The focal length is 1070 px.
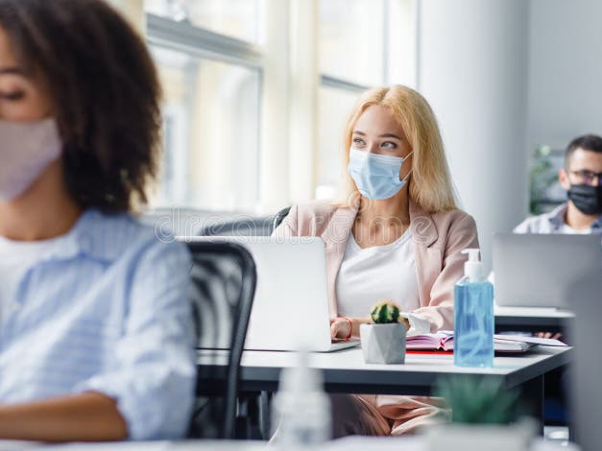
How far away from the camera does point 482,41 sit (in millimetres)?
6476

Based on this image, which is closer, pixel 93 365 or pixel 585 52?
pixel 93 365

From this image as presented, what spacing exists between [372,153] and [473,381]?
1027 millimetres

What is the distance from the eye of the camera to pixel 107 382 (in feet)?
4.30

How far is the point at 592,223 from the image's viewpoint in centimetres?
447

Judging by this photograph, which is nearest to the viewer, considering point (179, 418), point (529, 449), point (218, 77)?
point (529, 449)

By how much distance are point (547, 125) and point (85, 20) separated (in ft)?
23.9

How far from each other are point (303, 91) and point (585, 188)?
2.25 m

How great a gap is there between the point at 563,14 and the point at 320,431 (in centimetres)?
781

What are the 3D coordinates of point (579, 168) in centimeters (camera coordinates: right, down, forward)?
(117, -24, 448)

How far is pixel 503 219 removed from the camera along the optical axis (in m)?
6.56

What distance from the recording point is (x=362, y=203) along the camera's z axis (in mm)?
2904

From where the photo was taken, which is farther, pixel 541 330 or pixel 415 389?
pixel 541 330

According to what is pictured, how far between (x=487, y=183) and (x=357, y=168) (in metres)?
3.81

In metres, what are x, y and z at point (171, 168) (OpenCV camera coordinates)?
(-0.69, -0.31, 5.72)

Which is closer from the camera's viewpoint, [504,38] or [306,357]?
[306,357]

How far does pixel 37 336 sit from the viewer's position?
4.52ft

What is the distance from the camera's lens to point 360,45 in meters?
7.68

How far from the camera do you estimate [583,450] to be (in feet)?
3.45

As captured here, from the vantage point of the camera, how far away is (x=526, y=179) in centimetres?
675

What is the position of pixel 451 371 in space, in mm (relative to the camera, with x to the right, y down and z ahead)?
(282, 274, 2001)

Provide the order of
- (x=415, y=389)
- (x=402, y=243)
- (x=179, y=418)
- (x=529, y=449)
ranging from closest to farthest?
(x=529, y=449), (x=179, y=418), (x=415, y=389), (x=402, y=243)

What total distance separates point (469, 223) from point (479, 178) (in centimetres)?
374
